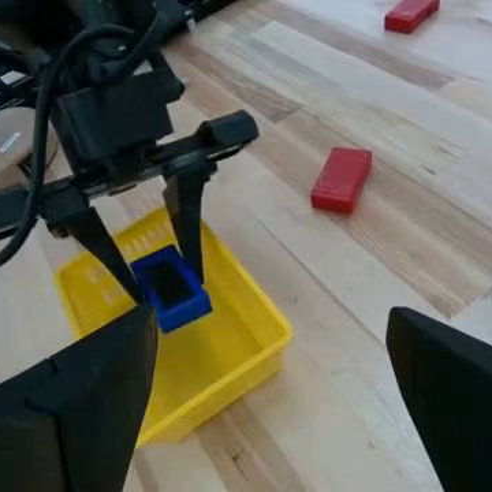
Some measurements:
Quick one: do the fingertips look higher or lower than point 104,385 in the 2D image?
Higher
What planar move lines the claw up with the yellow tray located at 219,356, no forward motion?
Left 2.0 cm / down 12.7 cm
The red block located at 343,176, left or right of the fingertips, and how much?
Right 8.3 cm
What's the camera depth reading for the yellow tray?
31.6 cm
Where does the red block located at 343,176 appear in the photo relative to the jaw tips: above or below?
Above
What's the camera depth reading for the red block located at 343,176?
37.2 cm
